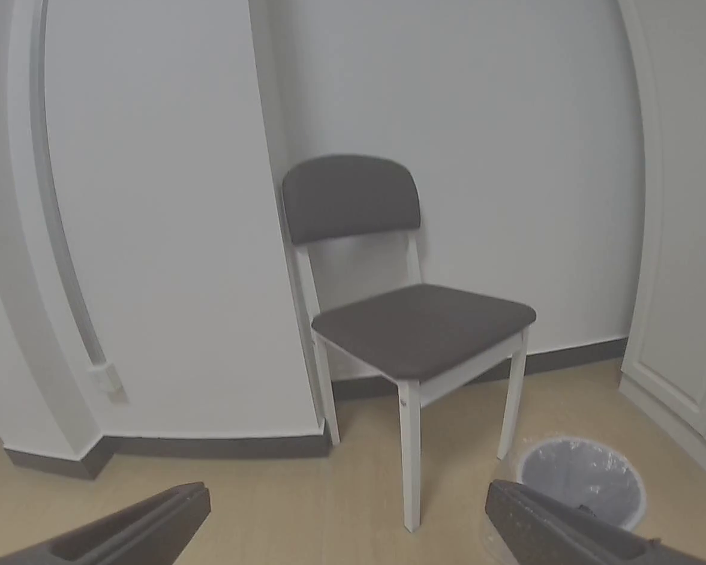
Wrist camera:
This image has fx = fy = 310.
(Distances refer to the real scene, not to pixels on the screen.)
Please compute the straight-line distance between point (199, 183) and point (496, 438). roughly 103.3 centimetres
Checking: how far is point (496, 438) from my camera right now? Looks like 79.3 centimetres.
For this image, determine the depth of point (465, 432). Looks like 84.3 centimetres.
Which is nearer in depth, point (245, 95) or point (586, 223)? Pretty sure it's point (245, 95).
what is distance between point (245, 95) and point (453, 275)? approx 77.5 centimetres
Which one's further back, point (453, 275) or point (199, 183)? Point (453, 275) is further away.
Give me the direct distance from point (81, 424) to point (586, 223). I'd say 186.0 centimetres.
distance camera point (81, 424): It's roughly 73.6 centimetres from the lens.
